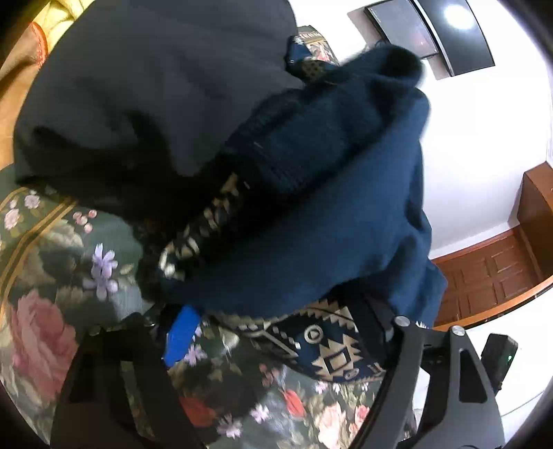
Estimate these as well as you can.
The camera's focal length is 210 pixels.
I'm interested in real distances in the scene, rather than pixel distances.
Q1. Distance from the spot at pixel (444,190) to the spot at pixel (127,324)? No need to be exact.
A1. 190 centimetres

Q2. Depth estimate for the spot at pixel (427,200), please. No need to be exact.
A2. 142 centimetres or so.

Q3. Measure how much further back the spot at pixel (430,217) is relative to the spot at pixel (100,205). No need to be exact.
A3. Something like 144 centimetres.

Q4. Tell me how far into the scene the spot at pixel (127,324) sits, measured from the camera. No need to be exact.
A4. Depth: 8 centimetres.

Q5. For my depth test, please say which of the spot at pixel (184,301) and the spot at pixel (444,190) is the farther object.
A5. Looks like the spot at pixel (444,190).

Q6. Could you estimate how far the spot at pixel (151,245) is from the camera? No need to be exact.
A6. Estimated at 11 centimetres.

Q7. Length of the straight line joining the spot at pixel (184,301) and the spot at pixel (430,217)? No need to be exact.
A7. It's about 201 centimetres.

